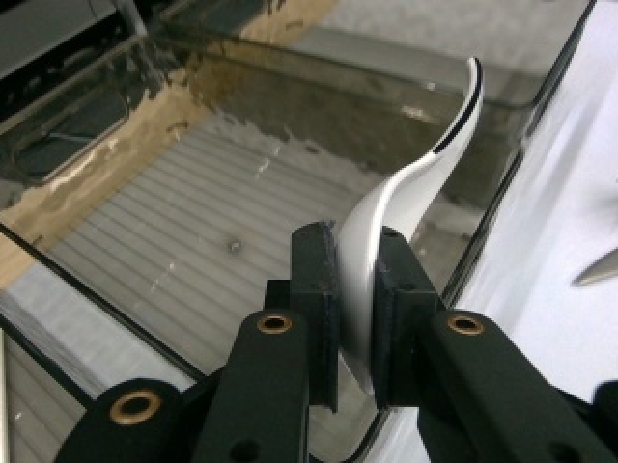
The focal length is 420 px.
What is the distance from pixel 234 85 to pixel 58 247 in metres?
0.162

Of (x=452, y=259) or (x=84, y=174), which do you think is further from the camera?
(x=84, y=174)

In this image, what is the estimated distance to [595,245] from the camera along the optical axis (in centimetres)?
23.0

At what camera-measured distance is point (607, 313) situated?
0.206 meters

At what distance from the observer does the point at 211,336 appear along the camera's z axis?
22.7cm

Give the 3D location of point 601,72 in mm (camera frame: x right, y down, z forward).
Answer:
(221, -120, 315)

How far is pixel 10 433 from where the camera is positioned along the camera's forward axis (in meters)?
0.206

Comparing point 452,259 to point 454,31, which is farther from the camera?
point 454,31

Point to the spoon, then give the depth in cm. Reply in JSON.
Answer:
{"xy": [400, 193], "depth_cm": 12.2}

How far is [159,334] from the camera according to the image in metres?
0.233

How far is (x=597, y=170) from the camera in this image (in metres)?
0.260

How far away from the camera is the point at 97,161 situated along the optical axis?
293 mm

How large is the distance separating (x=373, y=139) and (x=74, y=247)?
0.209 metres

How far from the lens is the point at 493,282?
22.5 centimetres

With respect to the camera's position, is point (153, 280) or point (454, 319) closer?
point (454, 319)

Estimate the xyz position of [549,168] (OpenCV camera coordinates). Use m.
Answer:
(0.153, -0.040, 0.266)

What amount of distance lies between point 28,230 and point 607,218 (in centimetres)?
35.6
